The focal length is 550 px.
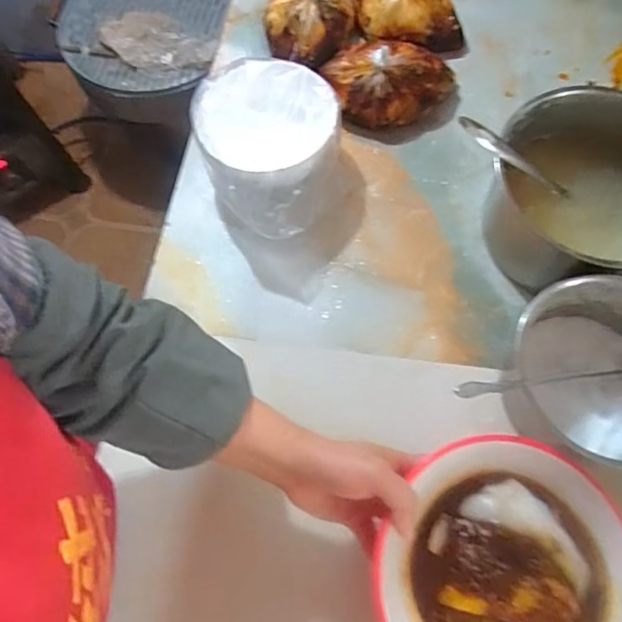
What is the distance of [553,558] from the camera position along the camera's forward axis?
436mm

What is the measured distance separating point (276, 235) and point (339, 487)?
0.264 meters

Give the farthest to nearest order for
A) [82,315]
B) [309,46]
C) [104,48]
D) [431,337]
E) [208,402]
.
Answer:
1. [104,48]
2. [309,46]
3. [431,337]
4. [208,402]
5. [82,315]

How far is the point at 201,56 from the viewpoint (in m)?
1.231

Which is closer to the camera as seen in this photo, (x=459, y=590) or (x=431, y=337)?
(x=459, y=590)

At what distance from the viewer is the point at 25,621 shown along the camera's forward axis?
0.795 ft

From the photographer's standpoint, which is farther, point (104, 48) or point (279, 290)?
point (104, 48)

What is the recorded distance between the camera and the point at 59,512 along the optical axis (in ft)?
0.927

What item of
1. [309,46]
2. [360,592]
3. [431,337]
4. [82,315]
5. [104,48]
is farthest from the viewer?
[104,48]

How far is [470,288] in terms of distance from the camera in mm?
597

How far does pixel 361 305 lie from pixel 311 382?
0.098 metres

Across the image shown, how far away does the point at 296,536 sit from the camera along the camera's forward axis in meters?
0.533

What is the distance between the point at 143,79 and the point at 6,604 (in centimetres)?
124.6

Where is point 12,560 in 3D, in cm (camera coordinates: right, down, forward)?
(-12.0, 10.0, 24.2)

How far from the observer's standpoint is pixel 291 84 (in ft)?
2.032

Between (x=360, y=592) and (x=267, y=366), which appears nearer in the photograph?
(x=360, y=592)

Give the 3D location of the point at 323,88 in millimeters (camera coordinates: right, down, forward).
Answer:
(15, -252, 603)

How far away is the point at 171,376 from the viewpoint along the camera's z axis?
1.351ft

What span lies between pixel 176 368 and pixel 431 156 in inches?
16.61

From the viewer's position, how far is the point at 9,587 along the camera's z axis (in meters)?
0.238

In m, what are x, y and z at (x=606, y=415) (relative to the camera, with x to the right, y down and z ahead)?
(0.286, 0.100, 0.535)

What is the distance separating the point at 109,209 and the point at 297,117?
118.6 cm

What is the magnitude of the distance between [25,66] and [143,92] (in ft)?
3.036
